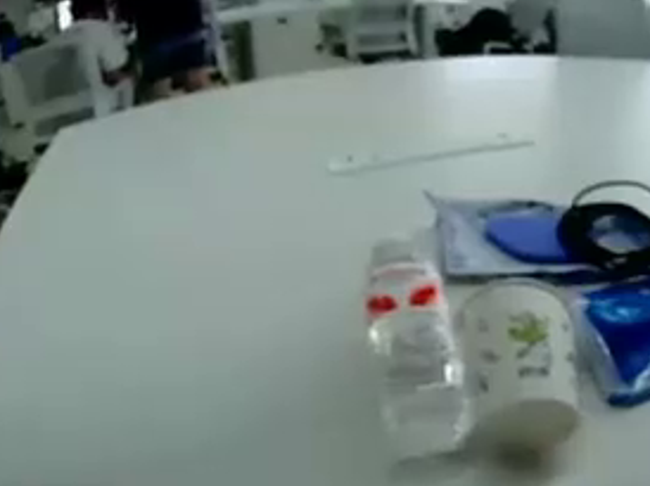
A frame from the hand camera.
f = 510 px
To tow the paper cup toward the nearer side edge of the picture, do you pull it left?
No
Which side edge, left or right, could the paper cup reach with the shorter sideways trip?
Right
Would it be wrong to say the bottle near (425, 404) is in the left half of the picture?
Yes
